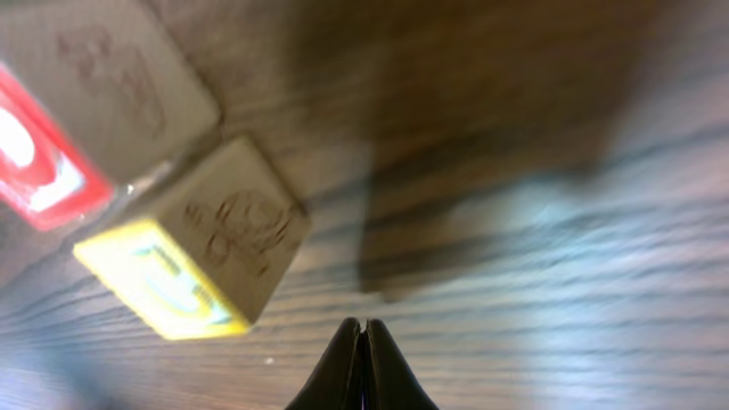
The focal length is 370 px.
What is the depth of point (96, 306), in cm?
16.6
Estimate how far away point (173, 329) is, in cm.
8.5
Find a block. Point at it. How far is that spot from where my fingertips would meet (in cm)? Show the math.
Where the fingertips would meet: pixel (360, 339), depth: about 9.5 cm
Block: pixel (194, 257), depth: about 6.9 cm
Ahead = object depth - fingertip depth = 6.9 - 9.5 = -2.6 cm
Right of the fingertips: about -3.1 cm
Down from the fingertips: about -2.5 cm
Straight-line distance = sqrt(ahead^2 + right^2 + down^2) = sqrt((-2.6)^2 + (-3.1)^2 + (-2.5)^2) = 4.8 cm
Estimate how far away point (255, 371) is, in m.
0.156
